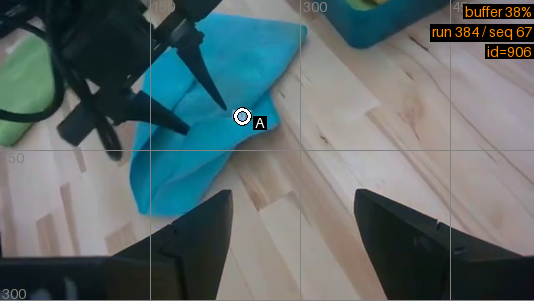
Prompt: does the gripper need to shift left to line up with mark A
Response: Yep

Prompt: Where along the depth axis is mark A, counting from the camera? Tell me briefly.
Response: 0.297 meters from the camera.

